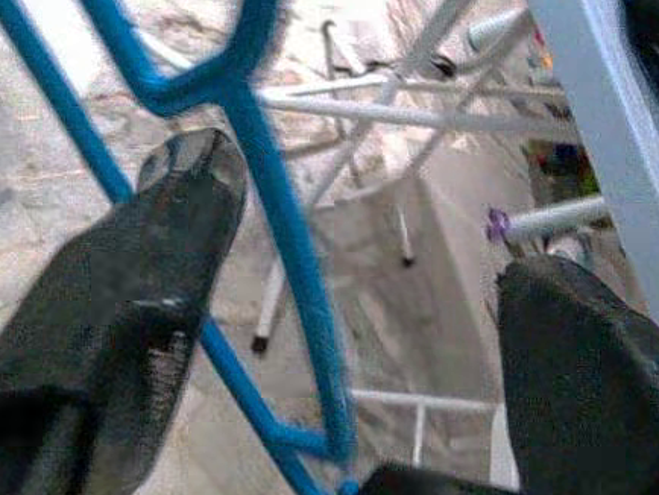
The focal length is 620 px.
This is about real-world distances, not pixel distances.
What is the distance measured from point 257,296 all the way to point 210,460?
0.28 meters

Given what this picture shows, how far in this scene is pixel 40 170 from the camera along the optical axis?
87.4 cm

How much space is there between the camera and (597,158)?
0.49m

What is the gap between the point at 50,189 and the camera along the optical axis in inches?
34.56

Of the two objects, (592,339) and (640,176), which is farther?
(640,176)

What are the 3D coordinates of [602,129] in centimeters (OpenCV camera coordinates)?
(22.0, -9.5, 48.5)

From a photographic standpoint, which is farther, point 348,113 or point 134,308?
point 348,113

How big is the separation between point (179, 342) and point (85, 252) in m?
0.01

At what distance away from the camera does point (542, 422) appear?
0.08 meters

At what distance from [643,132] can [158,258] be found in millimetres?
516

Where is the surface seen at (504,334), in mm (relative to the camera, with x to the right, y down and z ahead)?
(28, 14, 97)

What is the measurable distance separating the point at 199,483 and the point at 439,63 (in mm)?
739

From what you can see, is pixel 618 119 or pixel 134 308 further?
pixel 618 119

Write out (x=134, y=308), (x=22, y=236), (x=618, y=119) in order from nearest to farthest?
(x=134, y=308)
(x=618, y=119)
(x=22, y=236)

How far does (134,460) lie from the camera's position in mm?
67

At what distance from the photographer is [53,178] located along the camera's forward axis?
0.89 m

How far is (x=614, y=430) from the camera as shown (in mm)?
67

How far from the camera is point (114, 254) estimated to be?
0.211ft

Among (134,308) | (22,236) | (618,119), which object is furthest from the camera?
(22,236)

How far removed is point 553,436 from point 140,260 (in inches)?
2.17

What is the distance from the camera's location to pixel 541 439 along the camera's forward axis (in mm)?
81

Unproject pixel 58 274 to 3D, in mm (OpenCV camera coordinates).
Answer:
(-28, 3, 62)

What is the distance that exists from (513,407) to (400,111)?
0.75m
